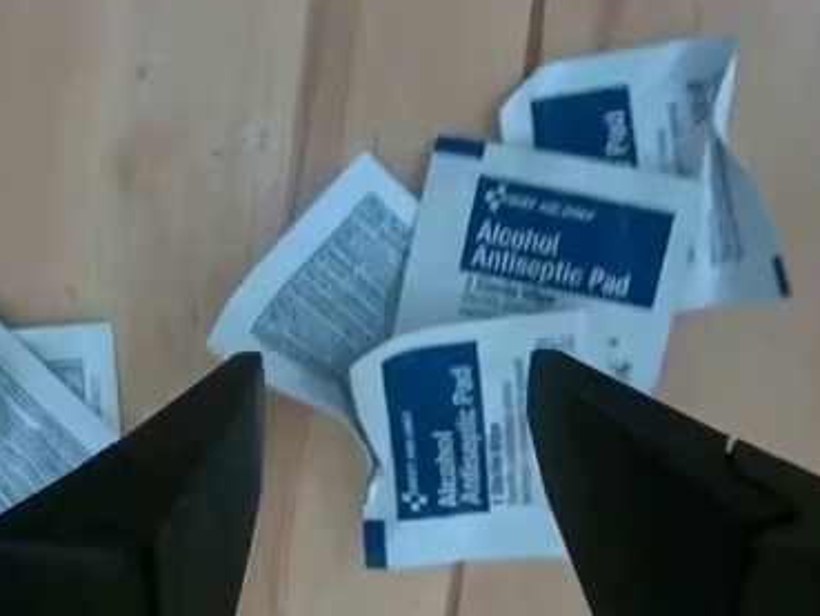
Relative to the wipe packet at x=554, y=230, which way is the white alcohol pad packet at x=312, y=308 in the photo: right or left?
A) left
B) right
A)
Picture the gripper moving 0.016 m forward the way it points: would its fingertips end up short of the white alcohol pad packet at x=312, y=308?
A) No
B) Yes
B)
